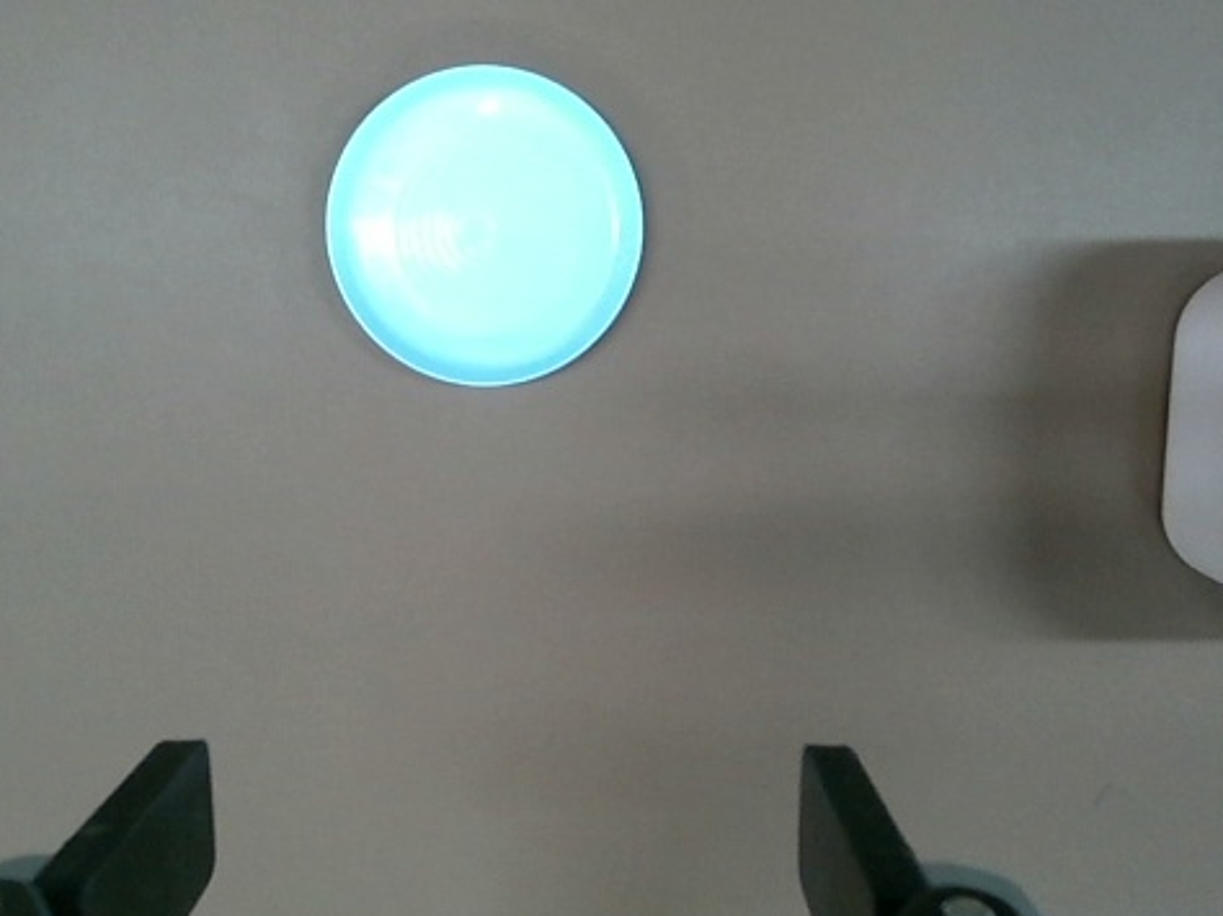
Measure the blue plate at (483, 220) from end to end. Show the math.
Real span ≈ 18.5 cm
Opposite edges: (485, 68), (485, 385)
Apparent span = 385 − 68 = 317 px
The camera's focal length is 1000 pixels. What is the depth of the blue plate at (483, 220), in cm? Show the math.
Depth = focal length × real span ÷ apparent span = 1000 × 18.5 ÷ 317 = 58.4 cm
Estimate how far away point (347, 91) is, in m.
0.59
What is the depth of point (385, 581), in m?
0.63
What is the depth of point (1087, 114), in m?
0.61
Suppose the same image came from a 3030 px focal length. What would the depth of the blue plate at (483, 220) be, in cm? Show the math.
Depth = focal length × real span ÷ apparent span = 3030 × 18.5 ÷ 317 = 176.8 cm
